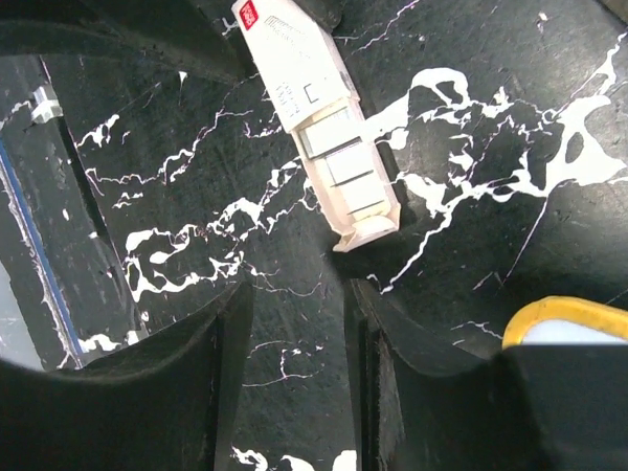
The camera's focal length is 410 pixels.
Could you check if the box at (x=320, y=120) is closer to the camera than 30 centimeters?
yes
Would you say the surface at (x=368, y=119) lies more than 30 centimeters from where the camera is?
no
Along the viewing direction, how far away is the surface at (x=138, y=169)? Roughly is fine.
Somewhere near 23 centimeters.
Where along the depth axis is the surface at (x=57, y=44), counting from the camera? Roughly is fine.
12 centimeters, roughly.
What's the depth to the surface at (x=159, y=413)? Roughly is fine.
The camera is 6 centimeters from the surface at (x=159, y=413).
